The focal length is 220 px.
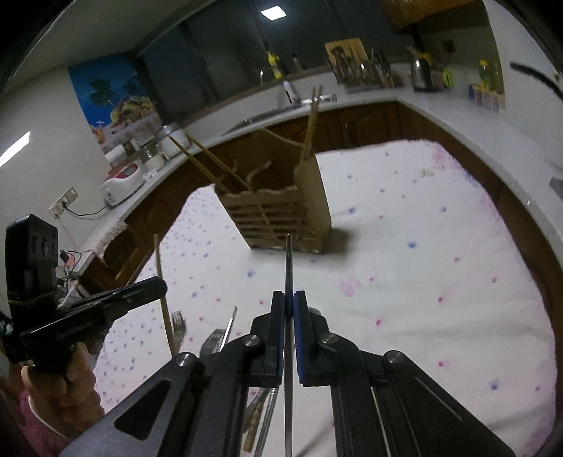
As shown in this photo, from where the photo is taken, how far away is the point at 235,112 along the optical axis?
164.7cm

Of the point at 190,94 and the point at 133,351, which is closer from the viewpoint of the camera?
the point at 133,351

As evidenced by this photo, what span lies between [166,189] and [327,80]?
1.427 m

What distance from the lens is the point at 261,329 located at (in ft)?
0.296

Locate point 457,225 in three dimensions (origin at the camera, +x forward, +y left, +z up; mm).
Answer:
(260, -268, 24)

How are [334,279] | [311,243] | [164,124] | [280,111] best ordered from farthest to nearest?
[164,124]
[280,111]
[311,243]
[334,279]

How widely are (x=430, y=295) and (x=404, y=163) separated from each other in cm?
33.6

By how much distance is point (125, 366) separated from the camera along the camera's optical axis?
0.269 m

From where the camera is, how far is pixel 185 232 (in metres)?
0.541

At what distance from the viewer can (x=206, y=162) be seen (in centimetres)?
144.7

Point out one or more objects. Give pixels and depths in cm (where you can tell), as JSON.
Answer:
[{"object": "kettle", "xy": [420, 75]}, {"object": "white kitchen counter", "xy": [439, 105], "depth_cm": 59.3}, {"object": "thin metal chopstick", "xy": [289, 266]}]

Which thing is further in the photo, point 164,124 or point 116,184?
point 164,124

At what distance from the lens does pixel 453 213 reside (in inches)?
10.94

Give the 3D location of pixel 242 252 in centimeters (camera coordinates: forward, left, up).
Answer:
(39.3, 7.8, -2.2)

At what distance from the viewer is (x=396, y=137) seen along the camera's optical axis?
3.526 feet

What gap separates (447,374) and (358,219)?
0.276 m

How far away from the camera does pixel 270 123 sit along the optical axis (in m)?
1.173

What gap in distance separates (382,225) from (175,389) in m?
0.340
